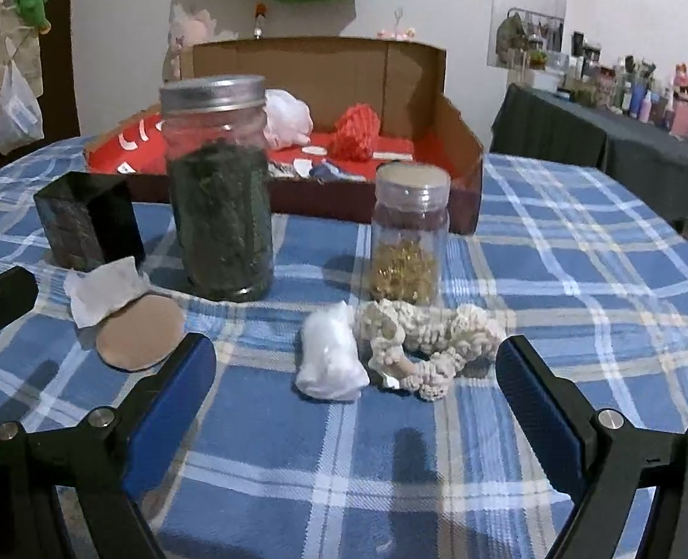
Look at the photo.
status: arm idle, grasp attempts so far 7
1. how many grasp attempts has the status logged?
It has logged 7 grasp attempts.
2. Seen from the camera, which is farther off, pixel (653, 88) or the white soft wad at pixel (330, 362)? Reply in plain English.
Given pixel (653, 88) and the white soft wad at pixel (330, 362), the farther one from the lens is pixel (653, 88).
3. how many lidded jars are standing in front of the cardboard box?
There are two.
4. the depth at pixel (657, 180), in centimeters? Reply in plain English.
From the viewpoint of this photo, pixel (657, 180) is 62.4 cm away.
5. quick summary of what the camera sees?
A gripper's view of a table with a blue checked cloth, holding lidded jars, a black box, a brown disc, a white wad and a cream knobbly scrunchie, with an open cardboard box behind them.
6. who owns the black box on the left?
Can't tell who owns it from the photo.
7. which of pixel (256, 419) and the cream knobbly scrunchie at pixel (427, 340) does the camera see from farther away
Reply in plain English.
Between pixel (256, 419) and the cream knobbly scrunchie at pixel (427, 340), the more distant from the lens is the cream knobbly scrunchie at pixel (427, 340).
